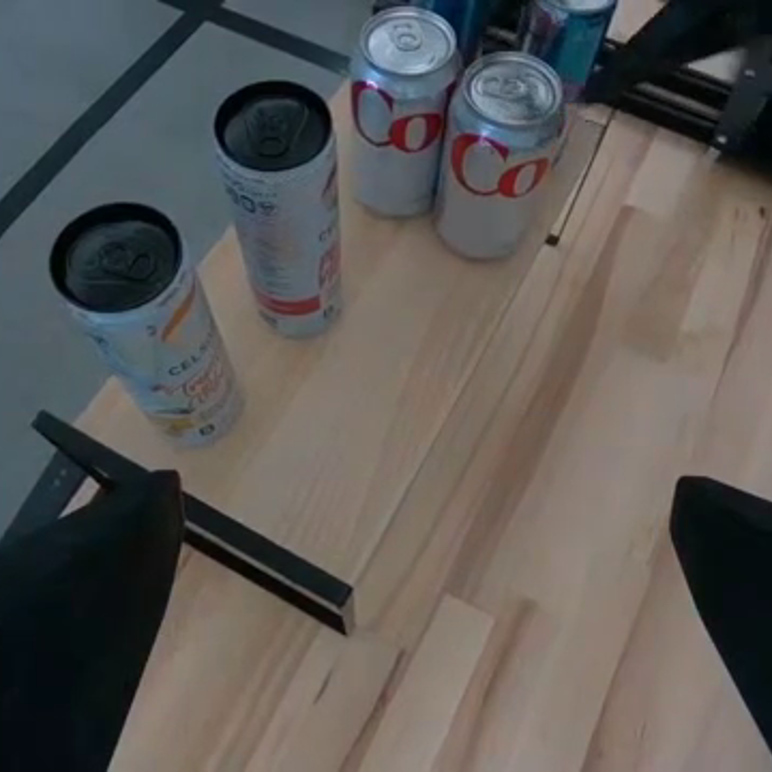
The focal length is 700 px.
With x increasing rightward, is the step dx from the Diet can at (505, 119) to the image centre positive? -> No.
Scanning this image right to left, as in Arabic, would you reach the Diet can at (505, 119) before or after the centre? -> Before.
